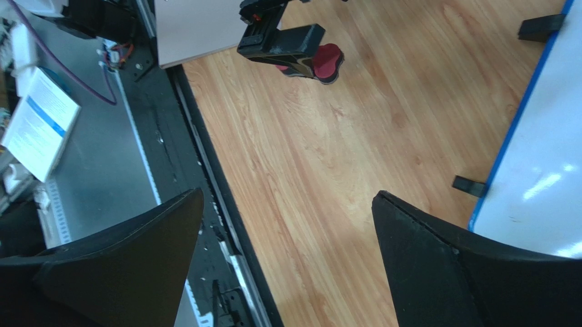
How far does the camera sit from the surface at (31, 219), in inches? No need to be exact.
31 in.
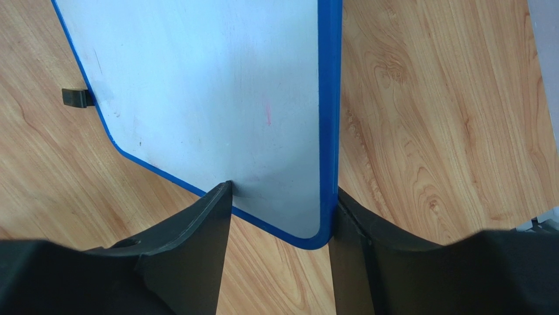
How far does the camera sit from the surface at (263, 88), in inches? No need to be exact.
4 in.
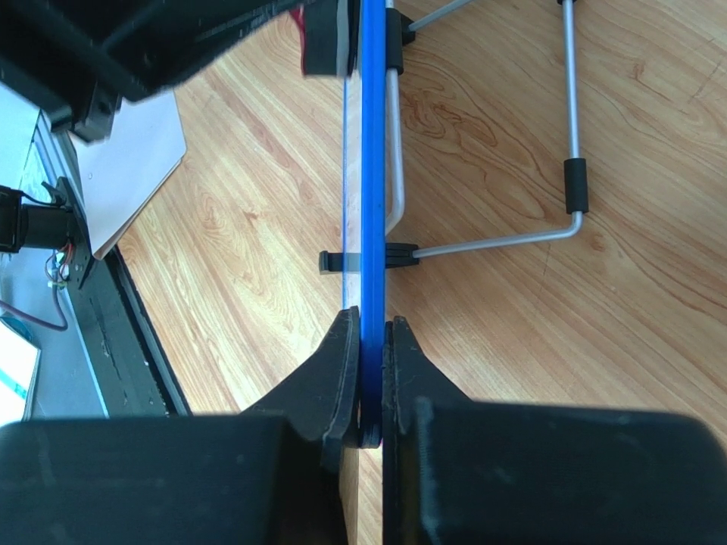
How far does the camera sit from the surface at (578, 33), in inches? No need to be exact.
10 in.
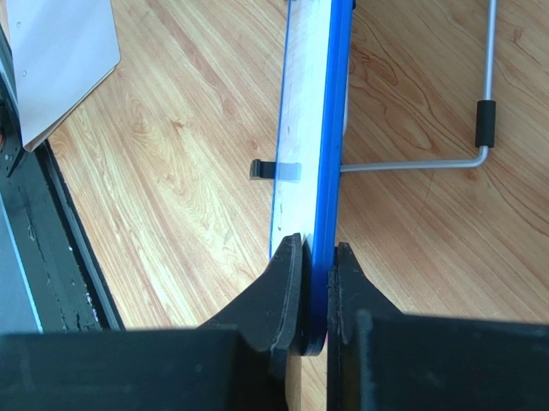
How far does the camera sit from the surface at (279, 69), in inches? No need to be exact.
14 in.
